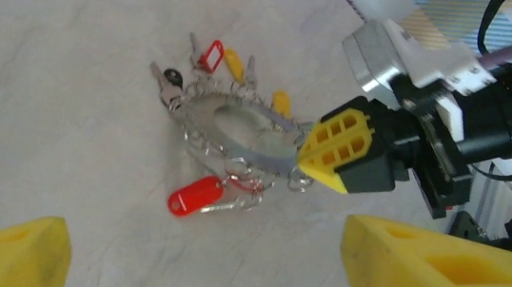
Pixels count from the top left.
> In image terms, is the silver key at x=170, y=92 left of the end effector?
yes
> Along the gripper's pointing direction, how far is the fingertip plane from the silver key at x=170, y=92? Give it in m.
approximately 0.271 m
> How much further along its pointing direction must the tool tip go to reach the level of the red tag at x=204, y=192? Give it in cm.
approximately 17.8 cm
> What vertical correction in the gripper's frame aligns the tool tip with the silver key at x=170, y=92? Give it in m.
down 0.091 m
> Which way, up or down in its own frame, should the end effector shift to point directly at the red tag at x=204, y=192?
down
